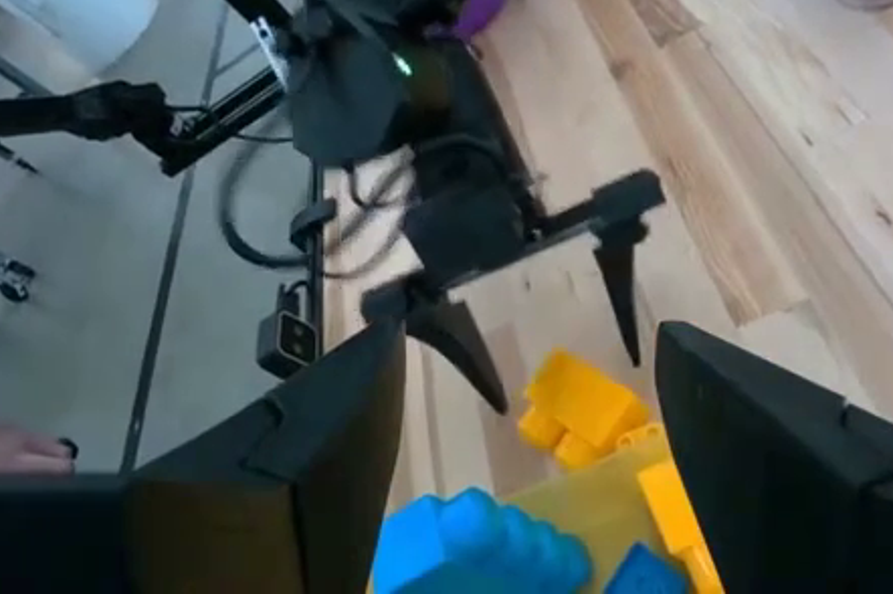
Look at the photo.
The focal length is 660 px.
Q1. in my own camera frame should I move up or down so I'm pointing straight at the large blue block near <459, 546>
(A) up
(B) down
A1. B

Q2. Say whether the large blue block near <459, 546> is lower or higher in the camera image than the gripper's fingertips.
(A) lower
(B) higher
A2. A

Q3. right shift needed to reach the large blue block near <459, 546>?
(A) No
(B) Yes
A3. A

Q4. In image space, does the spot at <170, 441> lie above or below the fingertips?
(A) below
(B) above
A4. A

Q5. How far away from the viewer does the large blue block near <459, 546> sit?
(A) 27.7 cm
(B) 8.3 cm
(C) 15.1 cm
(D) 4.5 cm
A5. A

